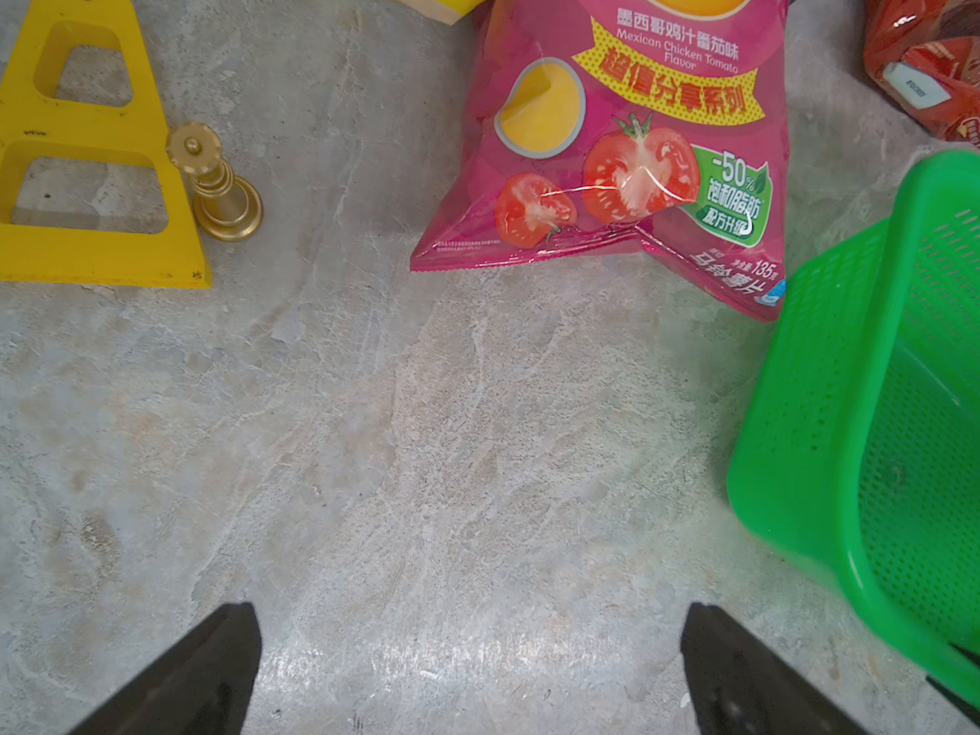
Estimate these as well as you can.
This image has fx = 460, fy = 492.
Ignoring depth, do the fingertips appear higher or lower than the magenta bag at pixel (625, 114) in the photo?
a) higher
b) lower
b)
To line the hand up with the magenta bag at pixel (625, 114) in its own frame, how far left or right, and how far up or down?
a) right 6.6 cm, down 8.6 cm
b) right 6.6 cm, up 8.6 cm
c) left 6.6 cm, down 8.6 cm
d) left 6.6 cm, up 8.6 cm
b)
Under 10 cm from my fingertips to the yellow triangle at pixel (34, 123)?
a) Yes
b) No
b)
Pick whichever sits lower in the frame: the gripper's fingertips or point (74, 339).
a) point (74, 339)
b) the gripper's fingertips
b)
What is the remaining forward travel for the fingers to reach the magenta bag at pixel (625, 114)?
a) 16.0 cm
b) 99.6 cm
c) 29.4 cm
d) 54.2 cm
a)
